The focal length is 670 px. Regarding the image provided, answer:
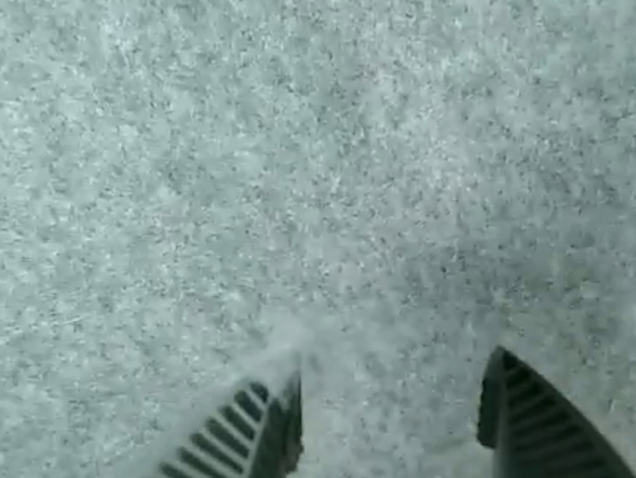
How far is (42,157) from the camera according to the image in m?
0.217

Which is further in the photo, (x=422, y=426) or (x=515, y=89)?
(x=422, y=426)

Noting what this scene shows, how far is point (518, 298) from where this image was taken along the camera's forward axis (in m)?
0.241

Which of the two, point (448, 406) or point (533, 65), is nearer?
point (533, 65)

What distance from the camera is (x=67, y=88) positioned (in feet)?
0.697

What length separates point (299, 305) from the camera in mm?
235

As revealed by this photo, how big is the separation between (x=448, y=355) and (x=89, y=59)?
157mm

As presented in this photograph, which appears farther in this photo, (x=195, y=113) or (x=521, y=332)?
(x=521, y=332)

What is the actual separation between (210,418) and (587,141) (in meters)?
0.176

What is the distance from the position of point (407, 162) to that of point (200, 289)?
0.083 m

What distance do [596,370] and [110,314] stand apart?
0.181 meters

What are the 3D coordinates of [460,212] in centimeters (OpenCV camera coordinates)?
(5.0, -0.9, 23.2)

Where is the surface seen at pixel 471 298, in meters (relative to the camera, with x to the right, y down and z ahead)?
(0.056, 0.021, 0.240)

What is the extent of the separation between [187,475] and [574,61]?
0.623 feet

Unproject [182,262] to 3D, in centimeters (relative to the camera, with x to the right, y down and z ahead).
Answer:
(-4.6, 0.8, 22.8)

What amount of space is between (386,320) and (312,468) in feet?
0.212

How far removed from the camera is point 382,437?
250 millimetres

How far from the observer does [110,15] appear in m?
0.209

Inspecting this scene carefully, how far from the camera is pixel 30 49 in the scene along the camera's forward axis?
209 mm

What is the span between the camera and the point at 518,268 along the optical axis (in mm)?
238

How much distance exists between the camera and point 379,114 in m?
0.222
